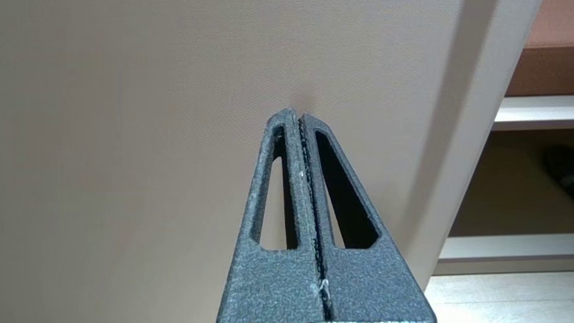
Q: How far from the camera would you say the door at (106, 96) is? Report lengths in centimeters. Round it. Spell it out.
A: Forty-two centimetres
Q: What's the depth to the surface at (62, 199)? Report lengths in centimeters. Round it. Spell it out.
A: Fifty-three centimetres
Q: Which one's further back, the surface at (127, 81) or the surface at (52, 174)?
A: The surface at (52, 174)
